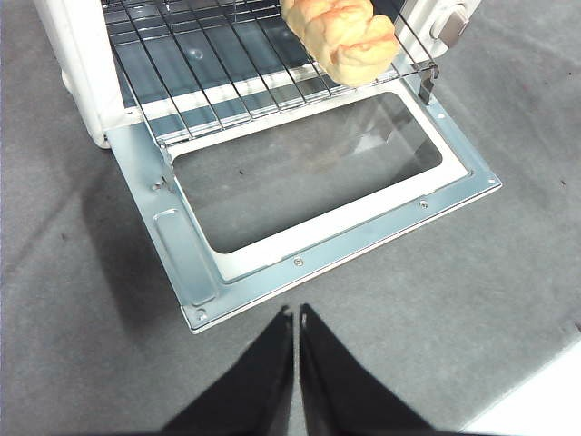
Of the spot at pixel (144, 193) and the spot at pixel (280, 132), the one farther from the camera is the spot at pixel (280, 132).
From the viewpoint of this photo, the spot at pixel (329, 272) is 0.34 m away.
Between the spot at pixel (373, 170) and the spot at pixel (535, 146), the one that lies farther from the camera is the spot at pixel (535, 146).
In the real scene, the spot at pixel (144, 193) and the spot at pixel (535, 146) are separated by 0.41 m, point to point.
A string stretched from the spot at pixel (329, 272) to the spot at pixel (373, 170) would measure 0.12 m.
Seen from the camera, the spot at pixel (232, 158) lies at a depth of 0.36 m.
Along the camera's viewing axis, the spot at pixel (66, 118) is 0.34 m out.
